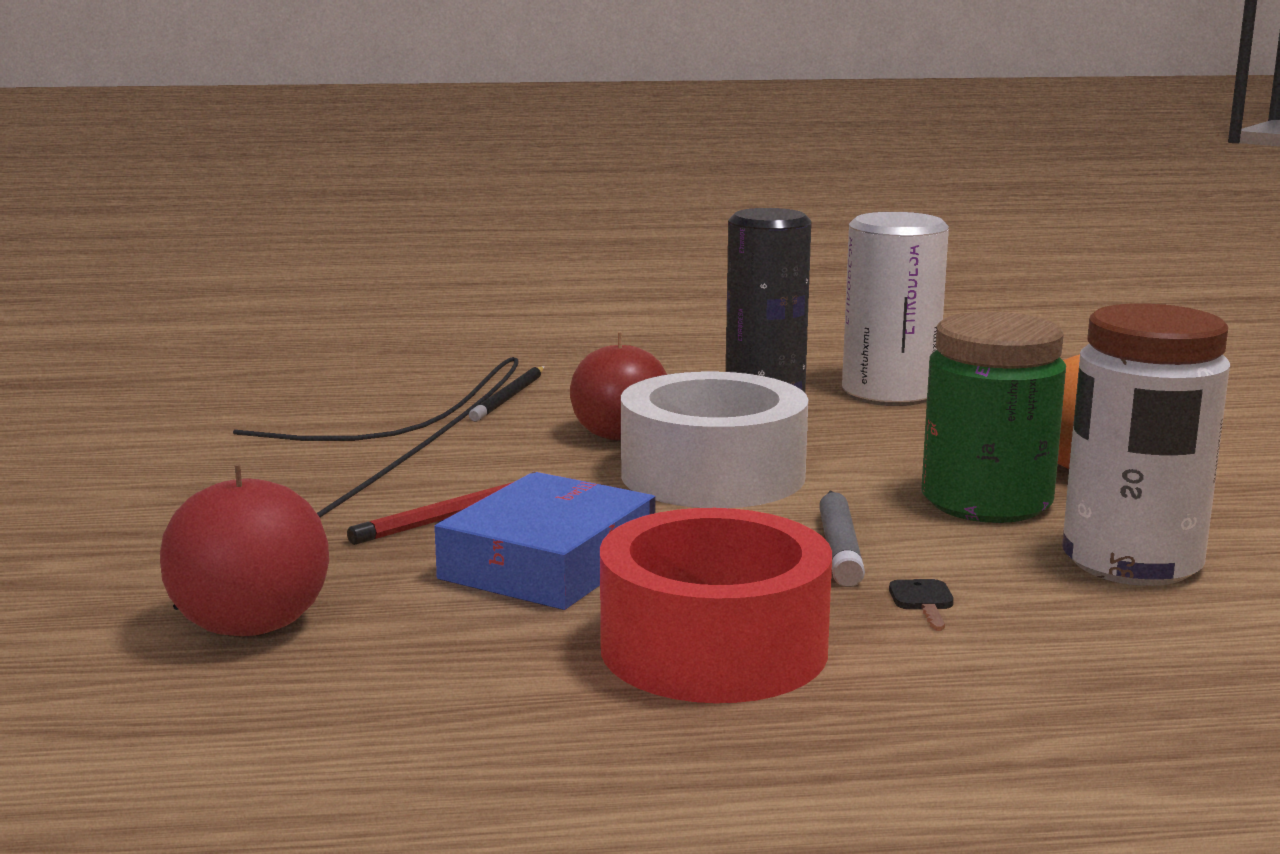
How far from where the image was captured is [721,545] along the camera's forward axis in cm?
71.1

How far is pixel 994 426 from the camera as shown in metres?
0.808

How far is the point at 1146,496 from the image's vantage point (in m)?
0.732

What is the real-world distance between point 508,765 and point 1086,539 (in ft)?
1.073

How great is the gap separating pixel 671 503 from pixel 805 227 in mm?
216

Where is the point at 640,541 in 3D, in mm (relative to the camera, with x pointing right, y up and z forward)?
(0, -52, 690)

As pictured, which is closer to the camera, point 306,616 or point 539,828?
point 539,828

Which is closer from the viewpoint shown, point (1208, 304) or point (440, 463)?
point (440, 463)

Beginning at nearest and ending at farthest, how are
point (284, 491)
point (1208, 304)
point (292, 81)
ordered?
point (284, 491) < point (1208, 304) < point (292, 81)

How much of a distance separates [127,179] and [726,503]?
135.8cm

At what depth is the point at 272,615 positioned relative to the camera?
67.6cm

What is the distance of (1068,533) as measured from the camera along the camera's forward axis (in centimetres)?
77.1

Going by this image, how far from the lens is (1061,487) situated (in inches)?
34.78

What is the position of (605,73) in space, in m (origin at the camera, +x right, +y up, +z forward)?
(-0.072, 0.737, 3.180)

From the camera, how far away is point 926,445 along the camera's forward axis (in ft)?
2.775

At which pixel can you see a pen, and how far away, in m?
(505, 394), 1.035 m

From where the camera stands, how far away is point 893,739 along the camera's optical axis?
0.610 meters

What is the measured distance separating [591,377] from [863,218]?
0.228 m
